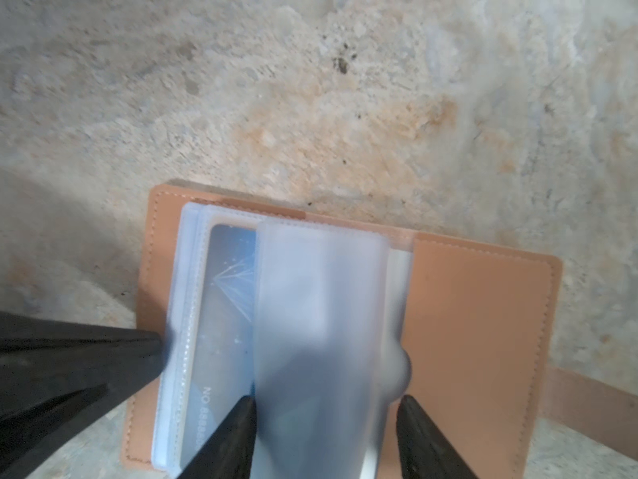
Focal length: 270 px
the point at (119,342) depth:
0.09 m
the point at (154,191) depth:
0.11 m
the point at (635,316) depth:
0.12 m
the point at (452,287) depth:
0.10 m
